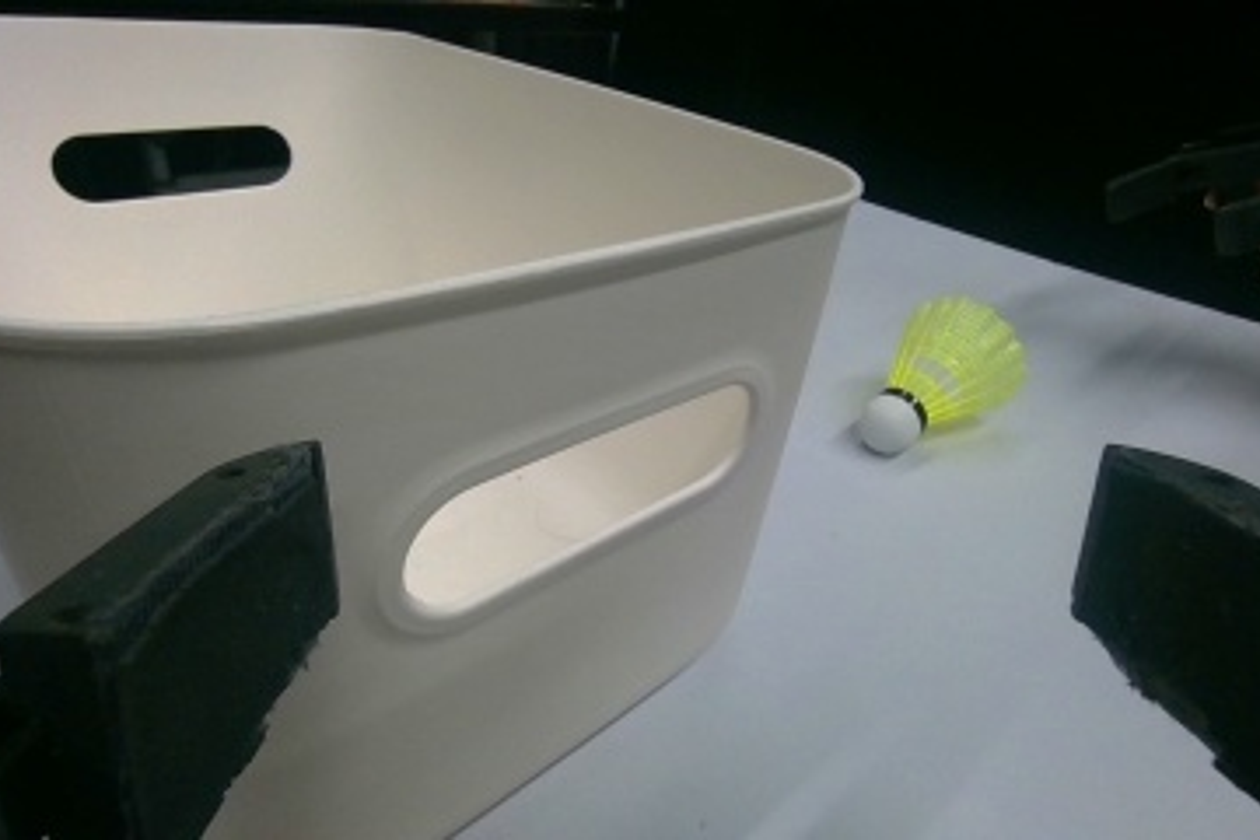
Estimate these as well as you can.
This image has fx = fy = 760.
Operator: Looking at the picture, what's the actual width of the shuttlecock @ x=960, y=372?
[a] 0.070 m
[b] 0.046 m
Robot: a
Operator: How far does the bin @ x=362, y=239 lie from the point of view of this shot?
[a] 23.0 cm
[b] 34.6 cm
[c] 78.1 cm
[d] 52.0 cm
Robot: b
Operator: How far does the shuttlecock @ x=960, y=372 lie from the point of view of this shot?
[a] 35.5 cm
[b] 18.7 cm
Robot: a
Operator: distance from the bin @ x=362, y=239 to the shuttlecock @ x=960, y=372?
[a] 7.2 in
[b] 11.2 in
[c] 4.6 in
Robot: b
